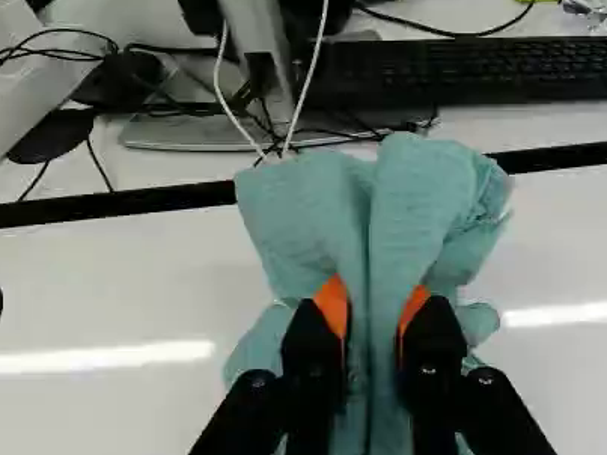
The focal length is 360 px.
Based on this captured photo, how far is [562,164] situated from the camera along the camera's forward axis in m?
0.316

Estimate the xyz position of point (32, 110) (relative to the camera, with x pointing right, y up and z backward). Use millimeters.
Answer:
(-290, 127, -449)

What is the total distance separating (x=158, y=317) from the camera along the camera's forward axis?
0.970 feet

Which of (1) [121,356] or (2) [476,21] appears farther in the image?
(2) [476,21]

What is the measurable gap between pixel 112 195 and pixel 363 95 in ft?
0.858

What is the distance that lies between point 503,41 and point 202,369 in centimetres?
46.3

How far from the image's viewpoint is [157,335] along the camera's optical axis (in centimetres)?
28.7

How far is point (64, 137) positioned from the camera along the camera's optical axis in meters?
0.437

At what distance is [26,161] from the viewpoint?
0.423 metres

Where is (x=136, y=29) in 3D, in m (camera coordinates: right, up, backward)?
(-0.191, 0.232, -0.462)

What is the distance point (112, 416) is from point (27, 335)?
10.3 centimetres

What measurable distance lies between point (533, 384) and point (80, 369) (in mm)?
310

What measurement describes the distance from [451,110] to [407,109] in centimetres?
5.3

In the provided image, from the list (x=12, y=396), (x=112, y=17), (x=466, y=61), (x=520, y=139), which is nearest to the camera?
(x=12, y=396)

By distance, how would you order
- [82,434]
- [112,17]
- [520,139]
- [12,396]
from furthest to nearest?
[112,17]
[520,139]
[12,396]
[82,434]

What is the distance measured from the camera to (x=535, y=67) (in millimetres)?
351

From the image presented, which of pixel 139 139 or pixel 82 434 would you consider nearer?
pixel 82 434

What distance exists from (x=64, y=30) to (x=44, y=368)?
0.383m

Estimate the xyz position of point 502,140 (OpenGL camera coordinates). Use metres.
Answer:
(0.201, 0.089, -0.335)

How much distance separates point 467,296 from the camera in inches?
10.09

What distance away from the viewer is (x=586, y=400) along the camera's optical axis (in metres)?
0.200

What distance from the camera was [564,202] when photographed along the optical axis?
286 mm

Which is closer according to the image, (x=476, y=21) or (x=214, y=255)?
(x=214, y=255)
